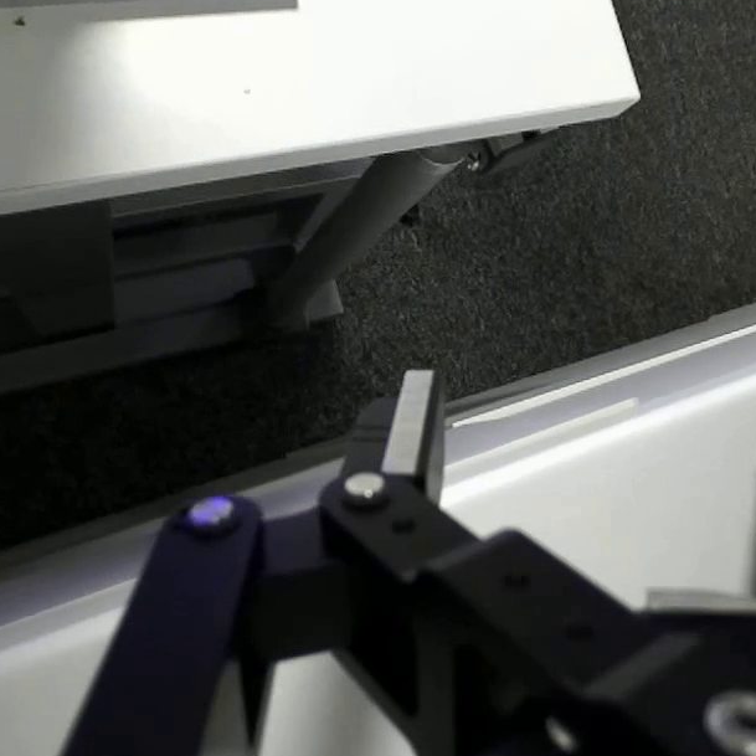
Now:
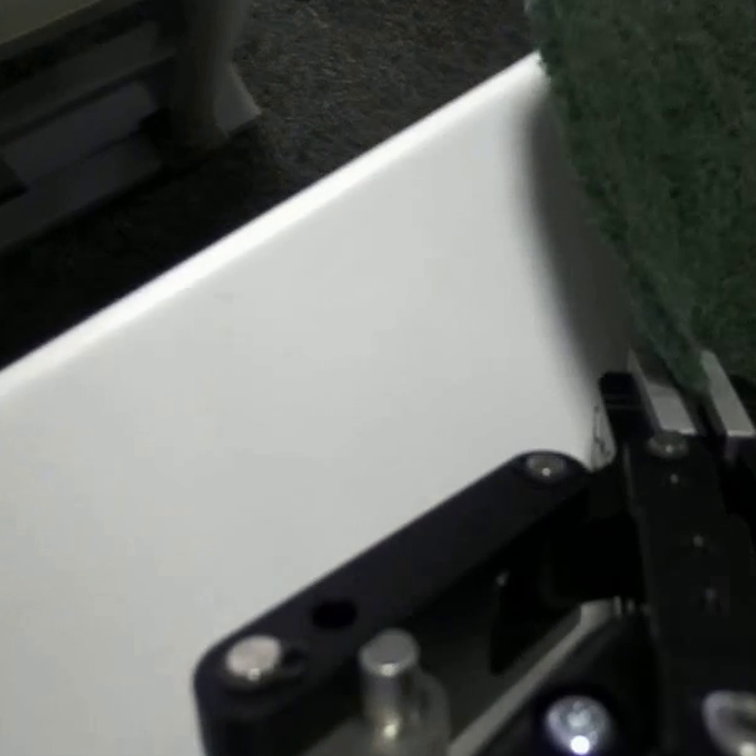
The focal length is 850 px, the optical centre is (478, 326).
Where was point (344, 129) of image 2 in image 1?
[411, 343]
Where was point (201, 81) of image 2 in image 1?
[310, 280]
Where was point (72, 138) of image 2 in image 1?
[171, 293]
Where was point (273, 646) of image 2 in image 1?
on the gripper
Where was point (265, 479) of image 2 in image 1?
hidden
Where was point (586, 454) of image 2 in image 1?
hidden
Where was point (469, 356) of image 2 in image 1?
hidden
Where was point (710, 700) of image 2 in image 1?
on the gripper
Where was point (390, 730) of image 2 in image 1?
out of view
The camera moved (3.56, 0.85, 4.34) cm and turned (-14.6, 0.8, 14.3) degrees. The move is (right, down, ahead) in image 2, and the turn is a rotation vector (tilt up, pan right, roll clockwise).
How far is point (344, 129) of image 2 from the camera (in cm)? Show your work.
In image 1: (411, 343)
Lens distortion: small
Corrected for the turn = (411, 343) rotated by (14.6, -0.8, -14.3) degrees = (376, 143)
Parallax in x = 376 - 344 = 32 px
Pixels from centre = 376 - 478 = -102 px
Depth = (focal length · move right - pixels from centre · move ahead) / parallax = (850 · 3.56 - (-102) · 4.34) / 32 = (3026 - (-442.68)) / 32 = 3468.68 / 32 = 108.4 cm
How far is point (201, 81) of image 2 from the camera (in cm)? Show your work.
In image 1: (310, 280)
Lens distortion: small
Corrected for the turn = (310, 280) rotated by (14.6, -0.8, -14.3) degrees = (256, 104)
Parallax in x = 256 - 201 = 55 px
Pixels from centre = 256 - 478 = -222 px
Depth = (focal length · move right - pixels from centre · move ahead) / parallax = (850 · 3.56 - (-222) · 4.34) / 55 = (3026 - (-963.48)) / 55 = 3989.48 / 55 = 72.5 cm
